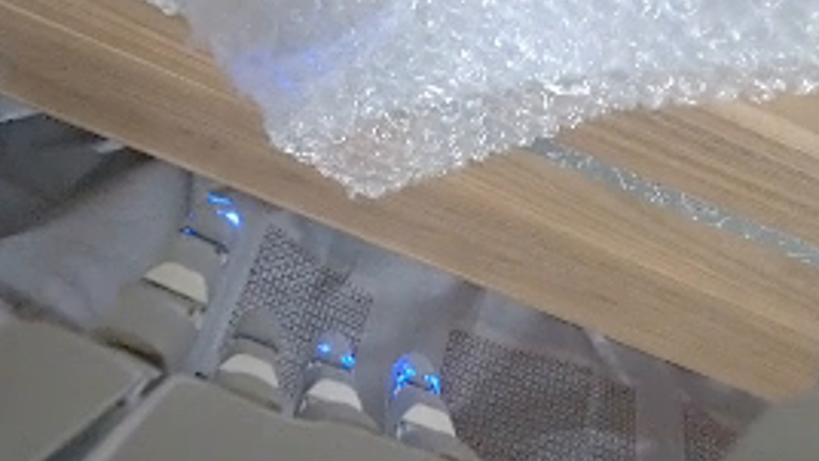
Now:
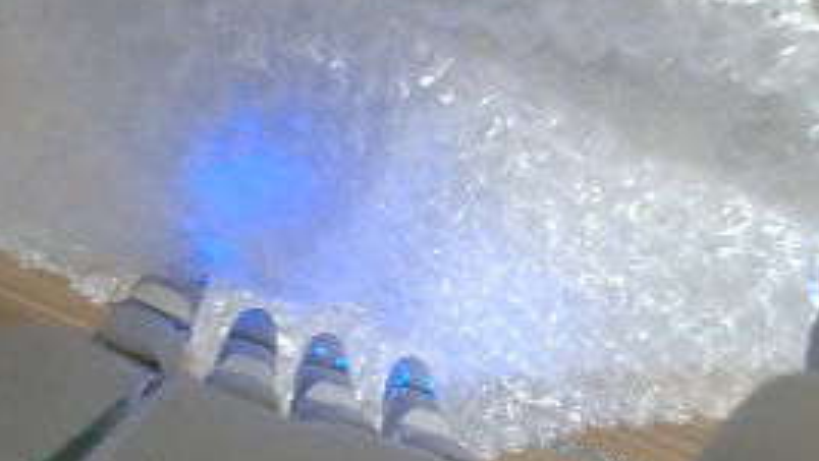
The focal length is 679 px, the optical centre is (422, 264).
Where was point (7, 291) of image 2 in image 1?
[55, 23]
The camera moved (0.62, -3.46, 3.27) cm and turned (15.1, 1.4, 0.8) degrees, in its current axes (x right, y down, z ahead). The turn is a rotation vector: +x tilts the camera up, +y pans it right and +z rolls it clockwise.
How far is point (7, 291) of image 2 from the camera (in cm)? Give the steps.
In image 1: (55, 23)
Lens distortion: small, but non-square pixels can throw off triangulation
Depth by eye ≈ 38.1 cm
